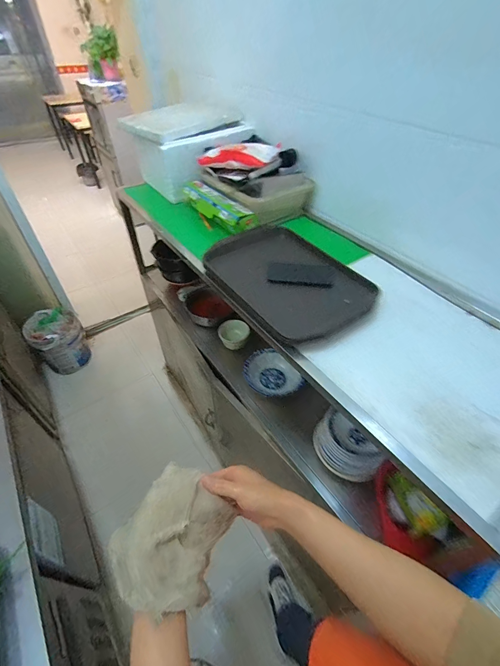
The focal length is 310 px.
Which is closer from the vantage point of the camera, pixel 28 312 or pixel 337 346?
pixel 337 346

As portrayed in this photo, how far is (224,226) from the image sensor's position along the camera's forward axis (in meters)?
1.02

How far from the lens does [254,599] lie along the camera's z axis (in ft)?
4.01

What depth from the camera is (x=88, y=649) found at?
0.76 m

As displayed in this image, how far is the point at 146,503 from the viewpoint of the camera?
41.7 centimetres

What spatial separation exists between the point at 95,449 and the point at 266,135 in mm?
1651

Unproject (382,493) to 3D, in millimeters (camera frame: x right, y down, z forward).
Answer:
(326, 397, 769)

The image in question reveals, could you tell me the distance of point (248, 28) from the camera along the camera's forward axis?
1123mm

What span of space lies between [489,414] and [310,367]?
33.0 cm

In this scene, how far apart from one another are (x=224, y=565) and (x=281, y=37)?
6.437 feet

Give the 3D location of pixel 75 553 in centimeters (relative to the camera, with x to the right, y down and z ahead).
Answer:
(-58.5, 74.0, 104.4)

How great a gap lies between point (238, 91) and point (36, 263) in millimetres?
1363

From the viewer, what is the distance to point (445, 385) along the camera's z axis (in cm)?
60.9

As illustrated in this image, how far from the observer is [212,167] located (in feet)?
3.39

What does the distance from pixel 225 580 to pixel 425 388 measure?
1.19 m

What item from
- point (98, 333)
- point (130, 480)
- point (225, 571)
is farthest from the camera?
point (98, 333)

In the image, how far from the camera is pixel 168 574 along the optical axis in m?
0.38

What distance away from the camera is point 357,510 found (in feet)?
2.59

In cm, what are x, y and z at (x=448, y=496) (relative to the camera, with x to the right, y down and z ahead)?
(29.6, 24.4, 46.5)

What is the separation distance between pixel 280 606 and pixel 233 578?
9.49 inches

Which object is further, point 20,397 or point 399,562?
point 20,397

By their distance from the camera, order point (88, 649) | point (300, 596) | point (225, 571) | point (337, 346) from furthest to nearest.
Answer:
point (225, 571), point (300, 596), point (88, 649), point (337, 346)

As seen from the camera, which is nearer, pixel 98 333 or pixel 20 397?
pixel 20 397
